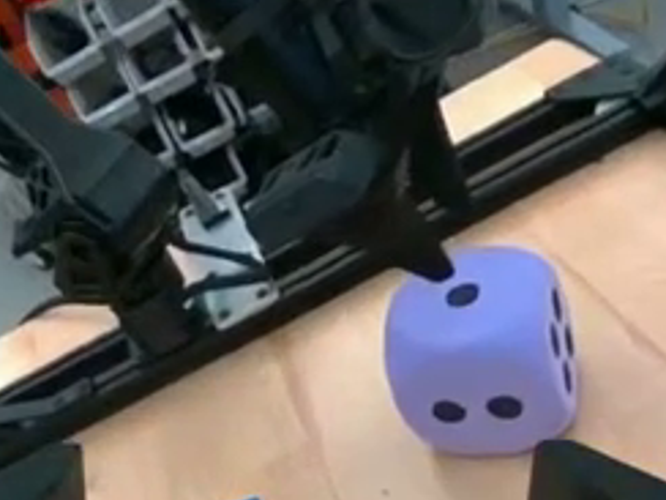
I'm trying to tell which is farther from the camera, the point at 249,143 or the point at 88,233.
(A) the point at 88,233
(B) the point at 249,143
-> B
The point at 195,244 closer than 30 cm to the lens?
(A) No
(B) Yes
-> A
Depth-wise, which is further back, the point at 184,424 or the point at 36,31?
(A) the point at 36,31
(B) the point at 184,424
-> A
What's the distance to the point at 146,280 from the camera position?
(A) 28 cm
(B) 13 cm
(C) 58 cm
-> C
What distance separates the point at 528,452 from the camera?
(A) 76 cm
(B) 125 cm
(C) 46 cm
(D) 28 cm
-> C
How much is the distance from the point at 146,280 to the point at 249,143?
(A) 109 cm
(B) 170 cm
-> B
